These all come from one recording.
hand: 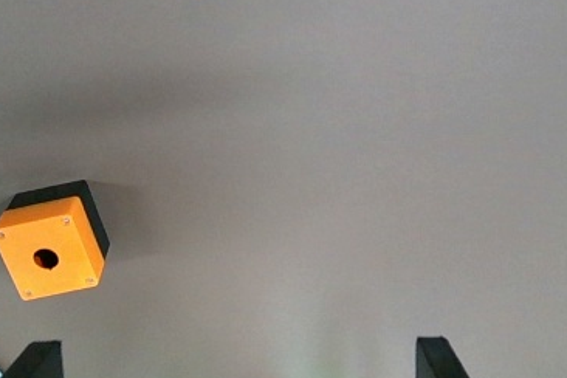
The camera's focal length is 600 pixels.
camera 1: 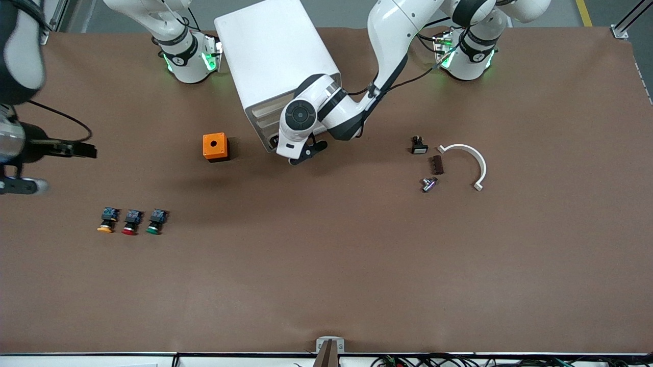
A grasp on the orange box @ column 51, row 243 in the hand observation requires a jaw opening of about 9.2 cm.
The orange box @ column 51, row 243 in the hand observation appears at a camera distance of 51.6 cm.
